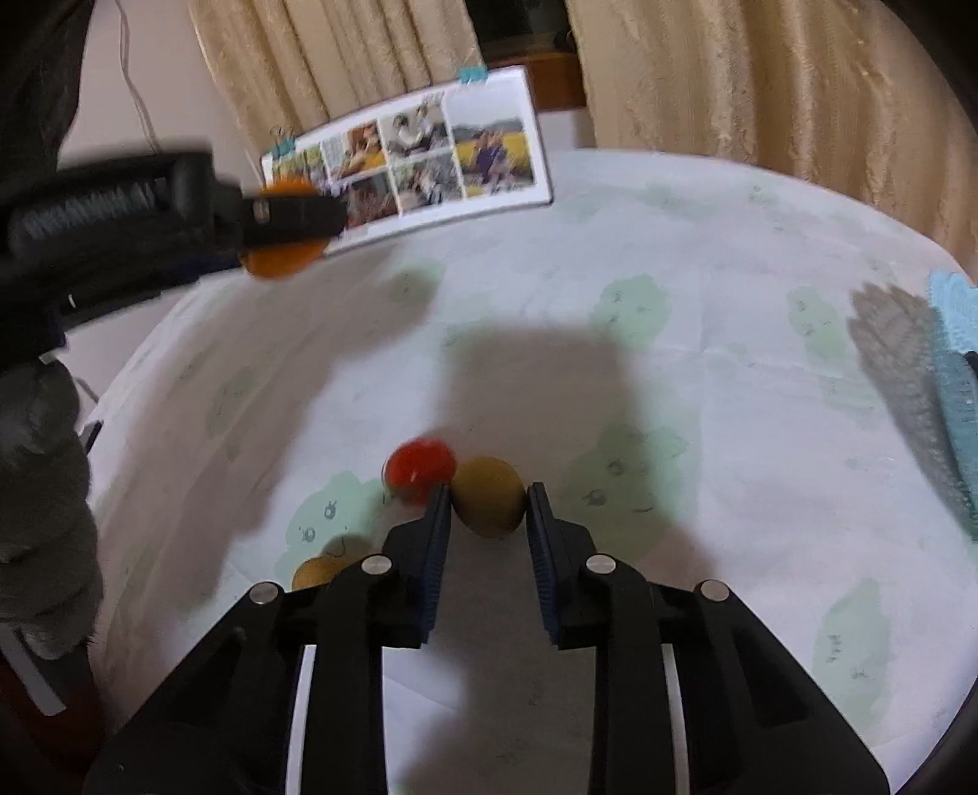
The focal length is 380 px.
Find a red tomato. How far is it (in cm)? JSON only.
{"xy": [419, 465], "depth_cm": 13.3}
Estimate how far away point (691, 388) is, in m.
0.153
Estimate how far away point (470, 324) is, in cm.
21.7
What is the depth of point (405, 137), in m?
0.291
